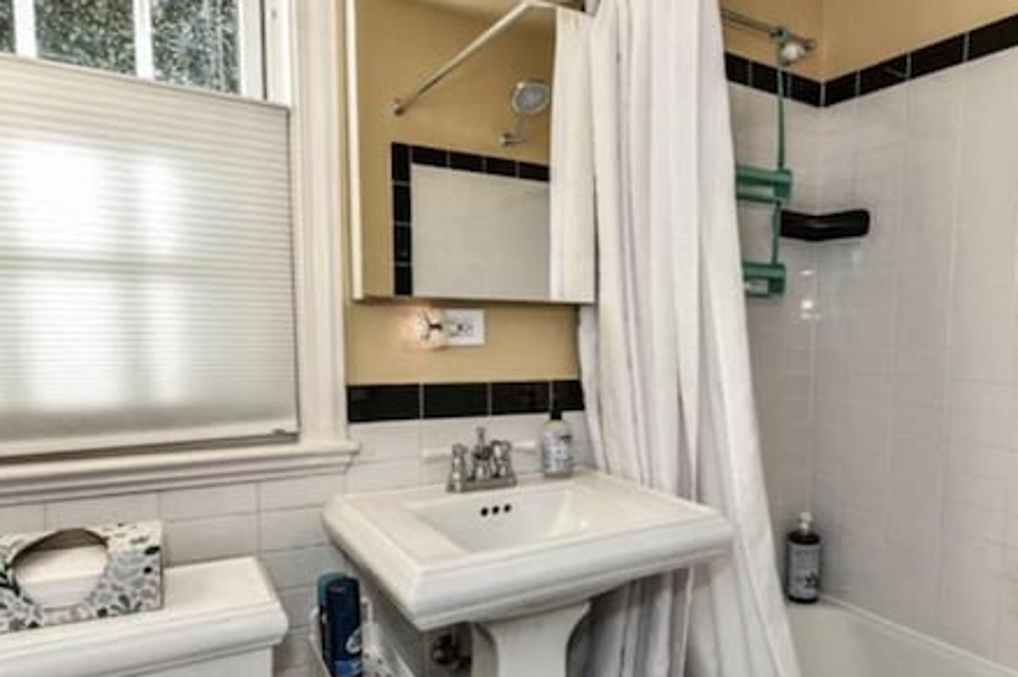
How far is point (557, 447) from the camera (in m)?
1.48
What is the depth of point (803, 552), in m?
1.94
